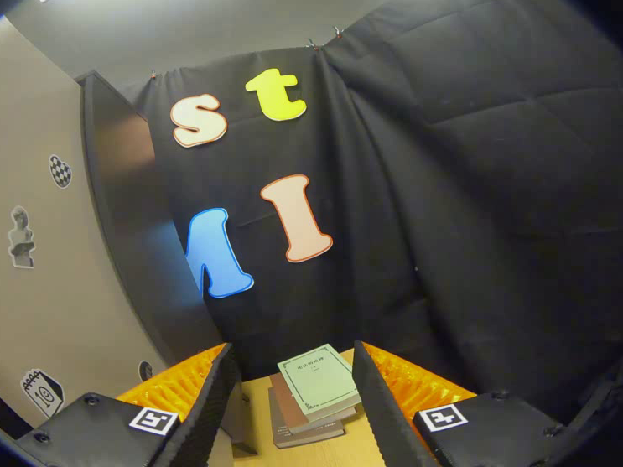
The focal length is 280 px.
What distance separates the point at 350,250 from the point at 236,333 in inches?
18.59

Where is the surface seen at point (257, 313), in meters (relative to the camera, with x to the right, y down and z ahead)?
(-0.164, 0.285, 0.791)

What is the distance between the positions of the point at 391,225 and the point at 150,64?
42.27 inches

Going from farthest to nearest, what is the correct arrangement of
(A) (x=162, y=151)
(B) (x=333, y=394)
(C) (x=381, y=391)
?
(A) (x=162, y=151)
(B) (x=333, y=394)
(C) (x=381, y=391)

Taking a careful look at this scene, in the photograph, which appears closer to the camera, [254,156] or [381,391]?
[381,391]

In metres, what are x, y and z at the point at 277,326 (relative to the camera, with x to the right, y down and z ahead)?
(-0.106, 0.338, 0.808)

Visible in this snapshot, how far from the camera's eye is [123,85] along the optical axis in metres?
0.607

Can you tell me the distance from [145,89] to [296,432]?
118.9 centimetres

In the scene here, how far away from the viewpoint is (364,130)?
84.3 cm

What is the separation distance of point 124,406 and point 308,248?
0.784 m

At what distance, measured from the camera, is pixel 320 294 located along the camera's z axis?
843mm

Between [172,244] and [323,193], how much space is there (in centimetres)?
50.3

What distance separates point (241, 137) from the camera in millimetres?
786

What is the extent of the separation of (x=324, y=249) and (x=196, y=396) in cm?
77.8

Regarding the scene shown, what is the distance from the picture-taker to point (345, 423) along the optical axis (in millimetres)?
481

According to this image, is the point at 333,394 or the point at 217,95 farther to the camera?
the point at 217,95

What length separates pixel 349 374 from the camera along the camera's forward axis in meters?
0.545

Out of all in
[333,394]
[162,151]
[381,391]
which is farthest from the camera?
[162,151]

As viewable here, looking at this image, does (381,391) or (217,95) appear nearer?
(381,391)

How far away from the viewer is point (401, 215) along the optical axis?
0.850 meters

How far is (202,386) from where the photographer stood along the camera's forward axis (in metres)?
0.090

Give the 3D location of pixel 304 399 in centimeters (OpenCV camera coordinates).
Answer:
(-0.7, 41.1, 48.5)

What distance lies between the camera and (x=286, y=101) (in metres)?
0.823
